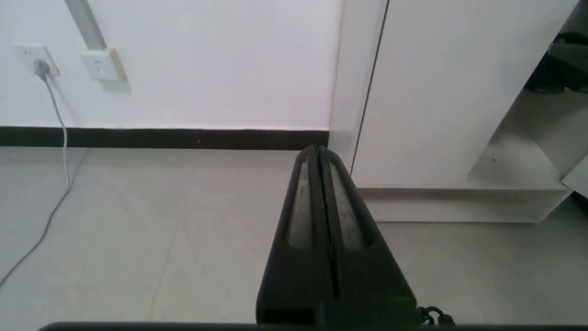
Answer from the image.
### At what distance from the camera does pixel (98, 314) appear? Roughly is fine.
The depth is 47 cm.

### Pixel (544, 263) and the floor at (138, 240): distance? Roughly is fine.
approx 77 cm

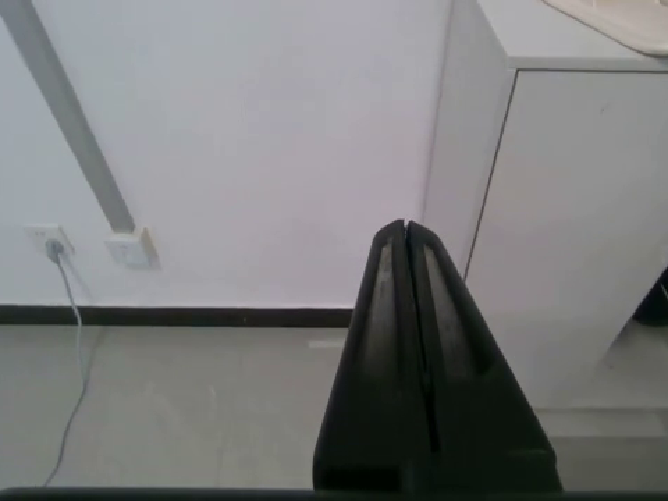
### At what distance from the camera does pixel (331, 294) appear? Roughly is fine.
The depth is 81 cm.

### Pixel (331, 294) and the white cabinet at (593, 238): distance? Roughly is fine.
approx 49 cm

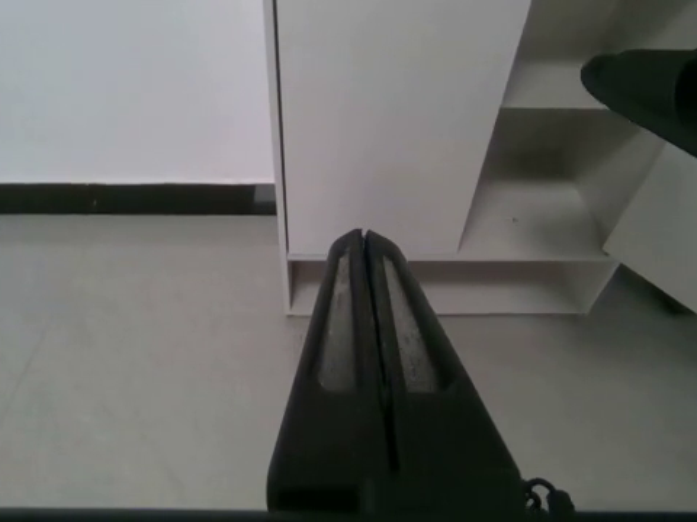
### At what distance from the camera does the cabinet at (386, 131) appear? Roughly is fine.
The depth is 44 cm.

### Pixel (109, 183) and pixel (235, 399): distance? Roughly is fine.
approx 40 cm

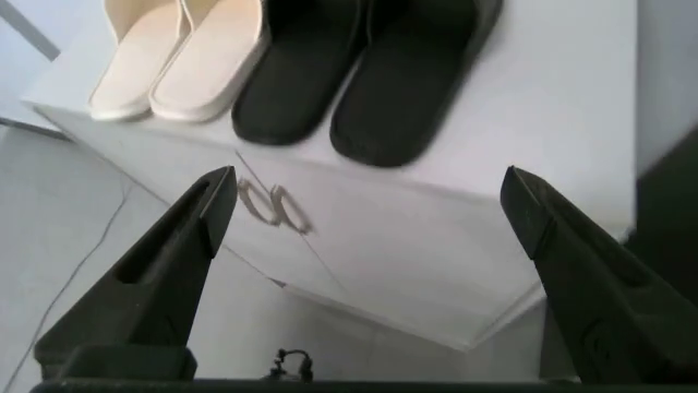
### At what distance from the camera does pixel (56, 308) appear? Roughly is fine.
The depth is 104 cm.

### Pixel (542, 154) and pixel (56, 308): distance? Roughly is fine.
approx 131 cm

